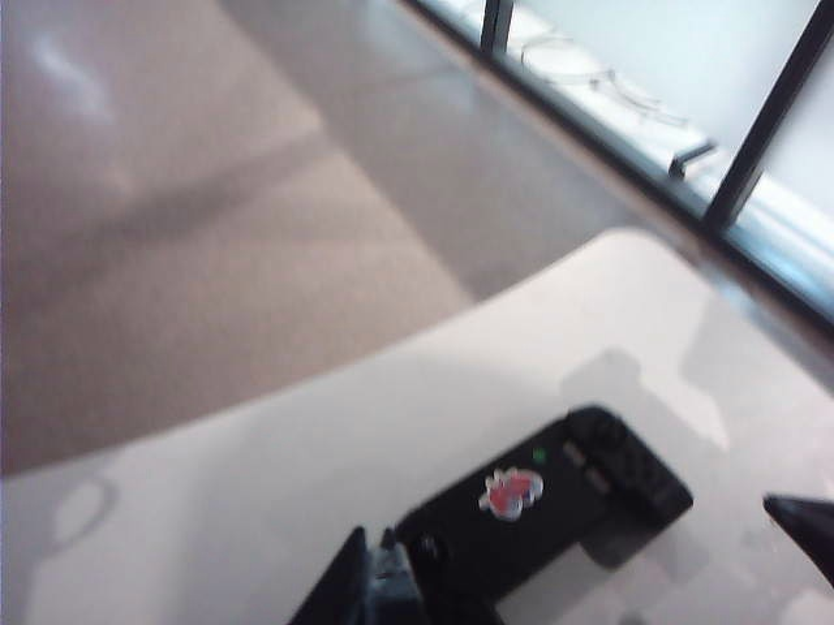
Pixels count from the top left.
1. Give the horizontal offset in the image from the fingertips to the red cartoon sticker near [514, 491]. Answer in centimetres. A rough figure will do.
About 7 centimetres right, I think.
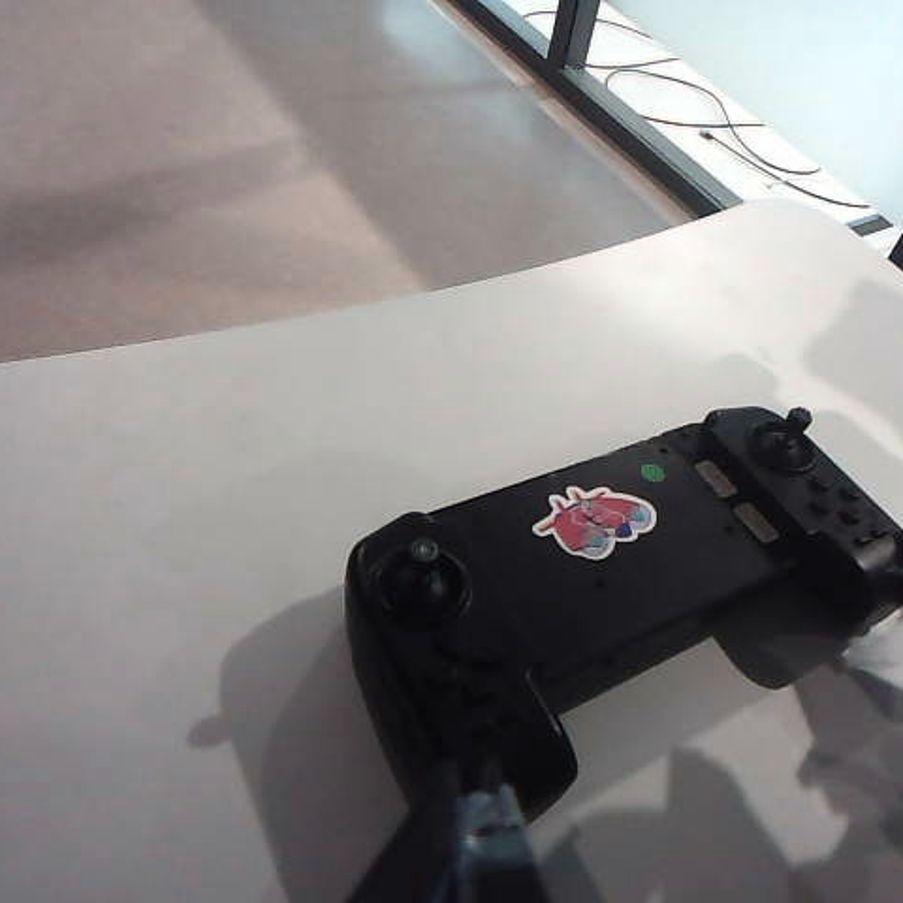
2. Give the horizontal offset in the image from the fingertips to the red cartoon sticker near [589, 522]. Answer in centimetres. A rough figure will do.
About 2 centimetres right, I think.
